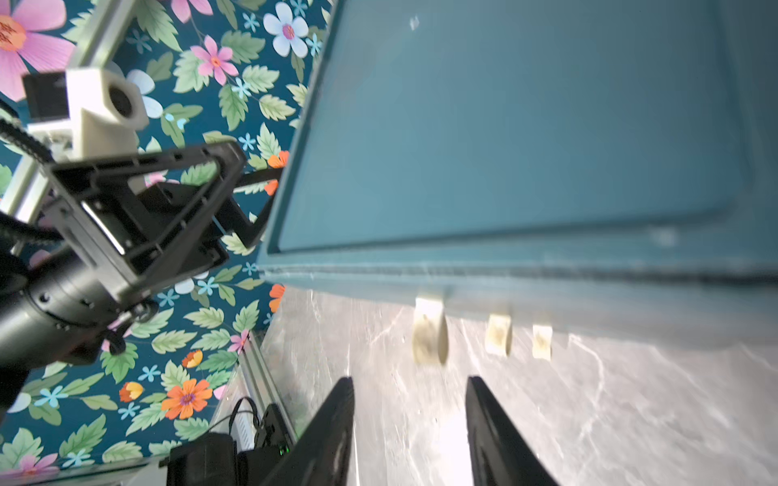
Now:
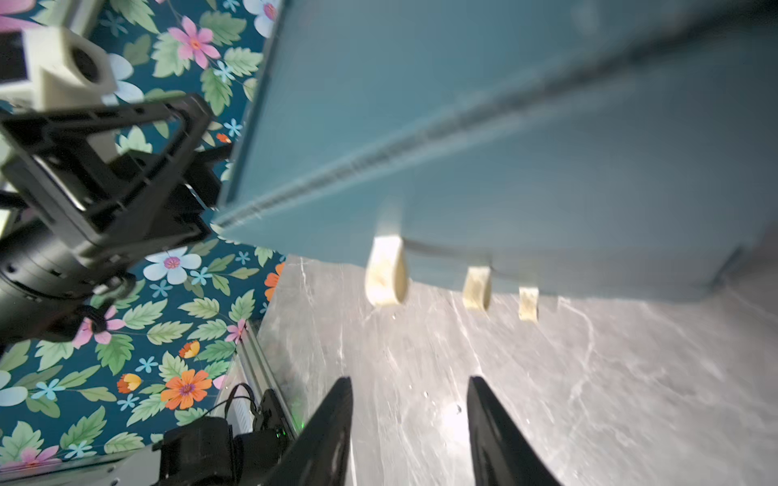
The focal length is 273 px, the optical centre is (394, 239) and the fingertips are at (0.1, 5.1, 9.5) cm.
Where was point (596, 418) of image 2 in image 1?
[606, 457]
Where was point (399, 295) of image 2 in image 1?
[442, 358]
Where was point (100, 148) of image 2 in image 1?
[135, 185]
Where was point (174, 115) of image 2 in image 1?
[209, 160]
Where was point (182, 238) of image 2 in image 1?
[206, 267]
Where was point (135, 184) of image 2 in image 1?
[172, 227]
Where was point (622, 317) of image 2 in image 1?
[632, 359]
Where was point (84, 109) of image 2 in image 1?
[128, 157]
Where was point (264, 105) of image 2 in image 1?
[307, 159]
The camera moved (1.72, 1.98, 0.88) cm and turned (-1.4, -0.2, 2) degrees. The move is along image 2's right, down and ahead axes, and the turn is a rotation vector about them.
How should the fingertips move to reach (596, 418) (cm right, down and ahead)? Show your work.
Same point in image 1: (606, 457)
Lens distortion: small, but non-square pixels can throw off triangulation
Depth by eye ≈ 19.1 cm
Right of the camera ≈ 14.2 cm
Down from the camera ≈ 11.8 cm
Offset = (right, down, depth) - fingertips = (14.2, 11.8, 19.1) - (0.1, 5.1, 9.5) = (14.1, 6.7, 9.6) cm
If I closed now, would that point be between the fingertips? no
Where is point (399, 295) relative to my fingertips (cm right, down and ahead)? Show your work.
Same point in image 1: (442, 358)
Lens distortion: small, but non-square pixels can throw off triangulation
Depth by eye ≈ 8.4 cm
Right of the camera = (x - centre x) * depth / focal length = (399 - 394) * 8.4 / 273 = 0.2 cm
Down from the camera = (y - centre y) * depth / focal length = (295 - 239) * 8.4 / 273 = 1.7 cm
Offset = (right, down, depth) - fingertips = (0.2, 1.7, 8.4) - (0.1, 5.1, 9.5) = (0.1, -3.4, -1.1) cm
If I closed now, would that point be between the fingertips? no
